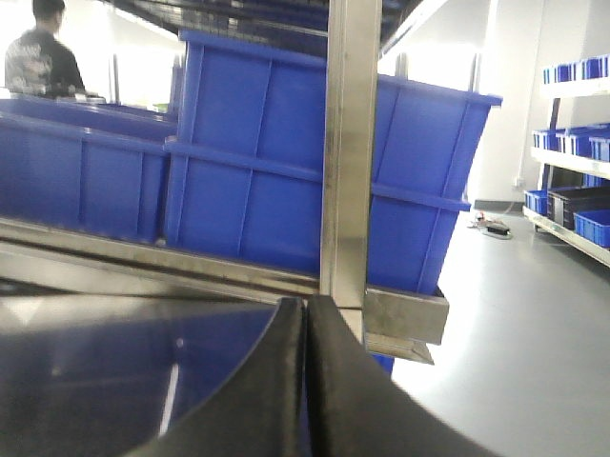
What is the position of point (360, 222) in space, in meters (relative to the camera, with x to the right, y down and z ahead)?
(0.077, 0.011, 0.635)

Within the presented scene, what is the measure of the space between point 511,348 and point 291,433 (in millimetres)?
2670

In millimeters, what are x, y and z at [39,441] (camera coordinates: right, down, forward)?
(-212, 182, 378)

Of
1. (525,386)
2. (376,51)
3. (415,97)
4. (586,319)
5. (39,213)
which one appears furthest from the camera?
(586,319)

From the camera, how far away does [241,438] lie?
0.205 feet

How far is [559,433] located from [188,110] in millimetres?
1880

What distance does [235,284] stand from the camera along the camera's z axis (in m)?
0.711

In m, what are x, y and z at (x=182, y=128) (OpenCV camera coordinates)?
(-0.183, -0.130, 0.710)

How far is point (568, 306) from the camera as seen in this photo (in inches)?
115.63

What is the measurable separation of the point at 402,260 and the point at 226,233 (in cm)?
28.5

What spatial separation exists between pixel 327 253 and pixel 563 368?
6.965 ft

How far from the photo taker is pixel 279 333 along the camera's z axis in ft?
0.323

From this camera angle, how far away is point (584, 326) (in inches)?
105.54

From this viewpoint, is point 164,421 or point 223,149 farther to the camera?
point 223,149

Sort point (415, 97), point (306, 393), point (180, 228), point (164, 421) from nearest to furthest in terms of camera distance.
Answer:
point (306, 393), point (164, 421), point (415, 97), point (180, 228)

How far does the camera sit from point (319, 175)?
70.8 centimetres

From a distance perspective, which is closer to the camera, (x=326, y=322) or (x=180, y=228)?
(x=326, y=322)

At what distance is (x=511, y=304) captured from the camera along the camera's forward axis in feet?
9.642

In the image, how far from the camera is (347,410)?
0.227 feet

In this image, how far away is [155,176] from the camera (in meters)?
0.781

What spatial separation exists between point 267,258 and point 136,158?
0.270 m

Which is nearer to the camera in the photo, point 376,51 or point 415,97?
point 376,51

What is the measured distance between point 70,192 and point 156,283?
0.257 meters
